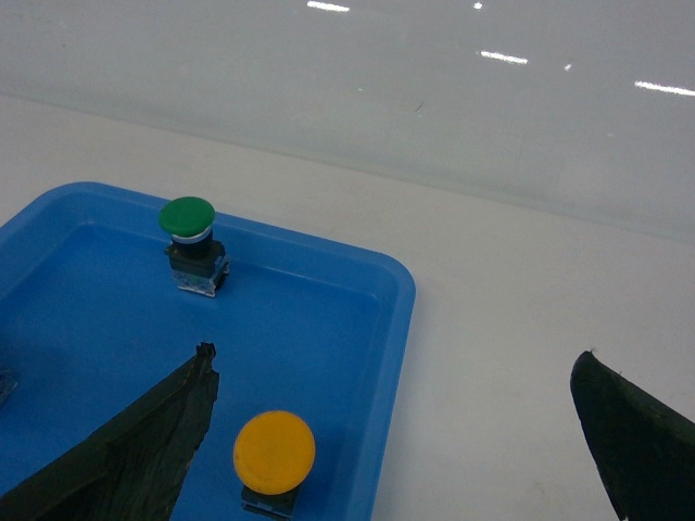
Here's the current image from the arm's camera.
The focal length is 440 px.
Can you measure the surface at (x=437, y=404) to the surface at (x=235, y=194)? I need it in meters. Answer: approximately 0.285 m
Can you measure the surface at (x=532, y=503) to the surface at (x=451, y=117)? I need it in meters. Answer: approximately 0.367 m
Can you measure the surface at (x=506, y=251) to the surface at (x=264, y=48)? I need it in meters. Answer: approximately 0.333 m
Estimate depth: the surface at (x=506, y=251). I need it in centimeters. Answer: approximately 43.0 cm
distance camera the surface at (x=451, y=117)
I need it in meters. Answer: approximately 0.466 m
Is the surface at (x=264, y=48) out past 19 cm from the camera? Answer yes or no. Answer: yes
